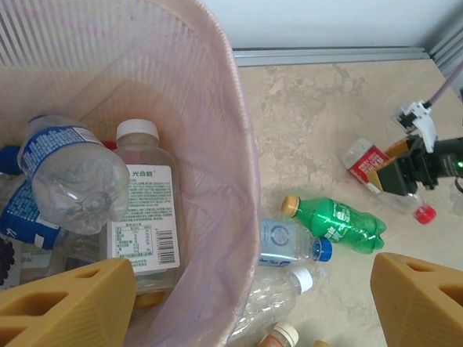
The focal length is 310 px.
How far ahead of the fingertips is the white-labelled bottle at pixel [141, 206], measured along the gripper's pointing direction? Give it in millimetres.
145
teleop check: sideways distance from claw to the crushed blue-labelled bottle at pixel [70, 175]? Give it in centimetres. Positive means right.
-12.1
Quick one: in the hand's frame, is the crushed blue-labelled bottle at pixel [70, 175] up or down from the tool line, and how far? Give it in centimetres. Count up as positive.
-2.9
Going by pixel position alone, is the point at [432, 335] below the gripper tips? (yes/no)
yes
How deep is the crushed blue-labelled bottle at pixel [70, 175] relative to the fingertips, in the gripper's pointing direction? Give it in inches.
4.3
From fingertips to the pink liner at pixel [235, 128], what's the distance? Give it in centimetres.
9.2
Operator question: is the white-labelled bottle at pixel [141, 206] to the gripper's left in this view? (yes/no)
yes
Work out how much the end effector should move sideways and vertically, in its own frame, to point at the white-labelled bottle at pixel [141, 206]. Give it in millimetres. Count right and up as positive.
-93, -80
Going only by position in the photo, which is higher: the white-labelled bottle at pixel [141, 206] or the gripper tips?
the white-labelled bottle at pixel [141, 206]
